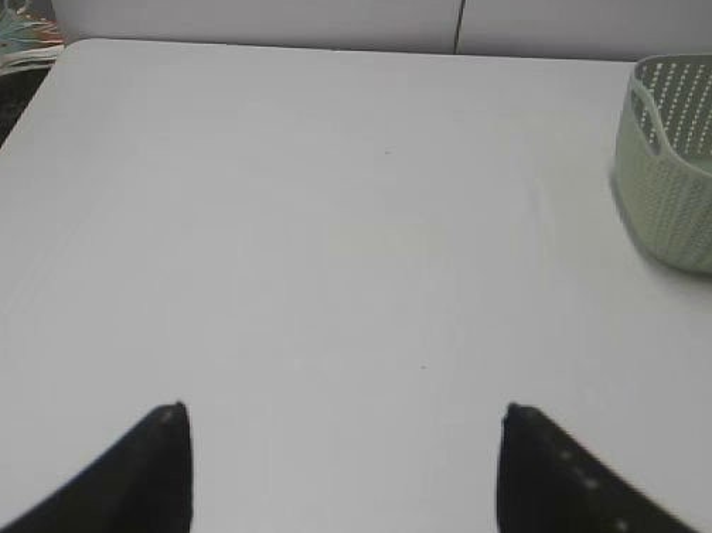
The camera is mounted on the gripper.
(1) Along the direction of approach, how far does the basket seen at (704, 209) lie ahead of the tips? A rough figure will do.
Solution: I'd say 32 centimetres.
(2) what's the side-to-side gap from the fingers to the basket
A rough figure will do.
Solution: It comes to 23 centimetres right.
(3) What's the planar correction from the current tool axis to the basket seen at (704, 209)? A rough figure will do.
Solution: You'd move 23 centimetres right and 5 centimetres down.
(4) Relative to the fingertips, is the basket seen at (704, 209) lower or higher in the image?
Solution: The basket seen at (704, 209) is higher in the image.
